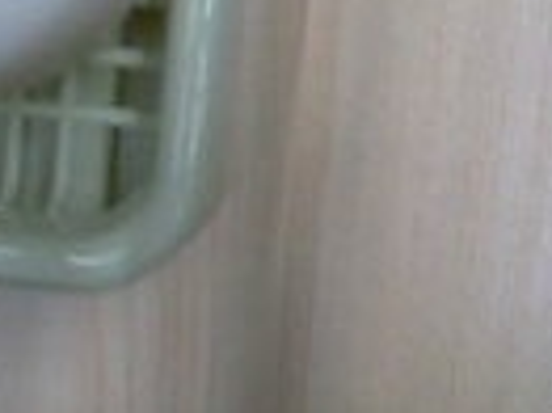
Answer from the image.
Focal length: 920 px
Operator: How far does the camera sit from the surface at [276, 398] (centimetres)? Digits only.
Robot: 17.4
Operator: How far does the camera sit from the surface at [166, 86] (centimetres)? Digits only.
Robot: 13.4
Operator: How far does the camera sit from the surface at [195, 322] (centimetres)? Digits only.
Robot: 17.2
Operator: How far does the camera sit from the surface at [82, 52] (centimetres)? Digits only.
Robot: 12.7
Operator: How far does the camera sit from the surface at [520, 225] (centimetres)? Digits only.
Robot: 17.0
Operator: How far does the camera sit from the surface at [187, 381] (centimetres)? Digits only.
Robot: 17.4
